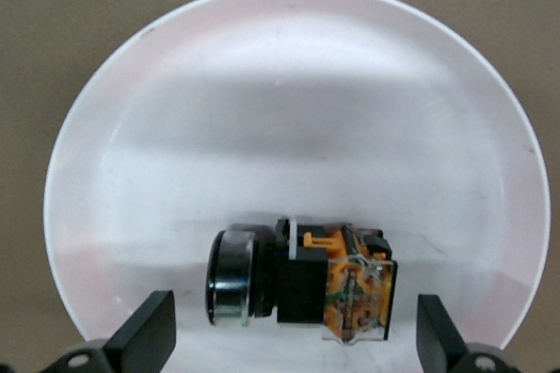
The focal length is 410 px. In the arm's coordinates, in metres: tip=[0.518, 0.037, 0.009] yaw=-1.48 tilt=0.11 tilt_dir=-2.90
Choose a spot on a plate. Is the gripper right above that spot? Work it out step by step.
Plate: at (303, 110)
Where the gripper would land: (299, 304)
Error right in the image ≈ 0.003 m
Error up in the image ≈ 0.076 m
Image right, in the arm's axes = (cos(yaw), sin(yaw)) = (cos(-1.48), sin(-1.48)) = (0.091, -0.996)
Image up, in the arm's axes = (-sin(yaw), cos(yaw)) = (0.996, 0.091)
Move = error right × image right + error up × image up = 0.003 × (0.091, -0.996) + 0.076 × (0.996, 0.091) = (0.076, 0.004) m
Target = tip + move = (0.518, 0.037) + (0.076, 0.004) = (0.594, 0.041) m
Length of the move = √(0.076² + 0.004²) = 0.076 m
Lined up (within 0.02 m)? 0.076 ≥ 0.02, so no
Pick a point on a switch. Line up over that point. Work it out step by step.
Switch: at (303, 277)
Where the gripper would land: (299, 304)
Error right in the image ≈ 0.002 m
Error up in the image ≈ 0.021 m
Image right, in the arm's axes = (cos(yaw), sin(yaw)) = (cos(-1.48), sin(-1.48)) = (0.091, -0.996)
Image up, in the arm's axes = (-sin(yaw), cos(yaw)) = (0.996, 0.091)
Move = error right × image right + error up × image up = 0.002 × (0.091, -0.996) + 0.021 × (0.996, 0.091) = (0.021, 0.000) m
Target = tip + move = (0.518, 0.037) + (0.021, 0.000) = (0.539, 0.037) m
Length of the move = √(0.021² + 0.000²) = 0.021 m
Lined up to begin with (within 0.02 m)? 0.021 ≥ 0.02, so no
